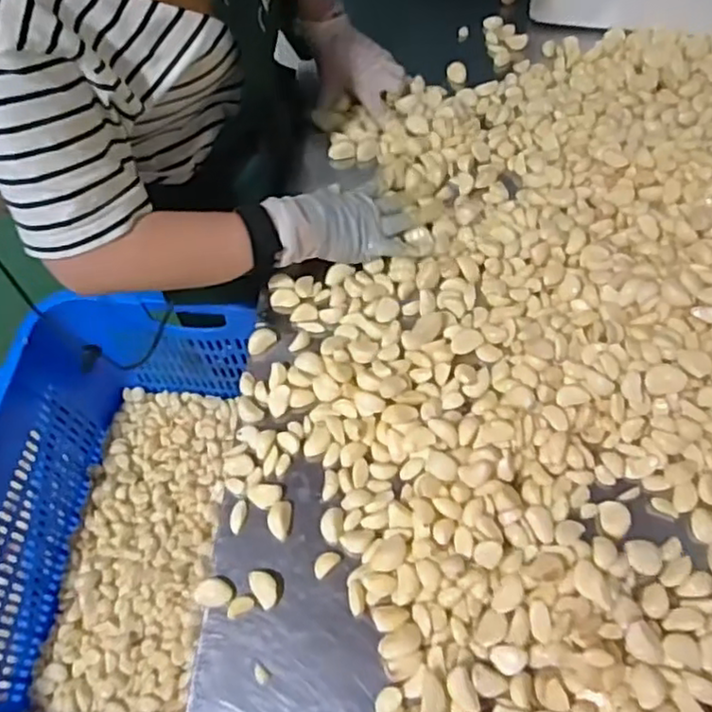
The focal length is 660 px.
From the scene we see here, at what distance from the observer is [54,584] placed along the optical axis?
972 millimetres

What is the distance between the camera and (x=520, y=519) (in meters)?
0.561

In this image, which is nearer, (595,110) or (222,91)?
(222,91)

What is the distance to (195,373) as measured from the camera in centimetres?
105.5

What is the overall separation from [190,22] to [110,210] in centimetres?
17.5

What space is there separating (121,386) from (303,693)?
2.307 feet

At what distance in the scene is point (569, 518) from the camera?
565 mm

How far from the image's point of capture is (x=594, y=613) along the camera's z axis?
521 millimetres

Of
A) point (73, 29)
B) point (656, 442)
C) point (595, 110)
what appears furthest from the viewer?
point (595, 110)

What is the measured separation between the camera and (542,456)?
1.906ft

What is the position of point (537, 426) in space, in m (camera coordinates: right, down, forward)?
(0.156, 0.059, 0.582)

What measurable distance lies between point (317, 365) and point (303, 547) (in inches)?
6.37

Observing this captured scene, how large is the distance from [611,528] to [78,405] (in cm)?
78.1

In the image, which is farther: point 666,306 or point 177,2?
point 666,306

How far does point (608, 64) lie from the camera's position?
2.674 ft

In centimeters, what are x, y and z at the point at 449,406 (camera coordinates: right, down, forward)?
(8.6, 4.3, 61.6)

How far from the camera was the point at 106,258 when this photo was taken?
55.6 centimetres

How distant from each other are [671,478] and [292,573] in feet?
1.069

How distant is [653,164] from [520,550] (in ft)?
1.397

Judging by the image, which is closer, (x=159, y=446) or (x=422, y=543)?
(x=422, y=543)

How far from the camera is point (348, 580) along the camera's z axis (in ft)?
1.797

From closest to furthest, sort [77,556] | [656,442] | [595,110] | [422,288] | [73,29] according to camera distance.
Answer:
[73,29] → [656,442] → [422,288] → [595,110] → [77,556]

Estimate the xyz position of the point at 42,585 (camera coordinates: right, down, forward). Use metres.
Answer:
(-0.437, 0.314, 0.949)
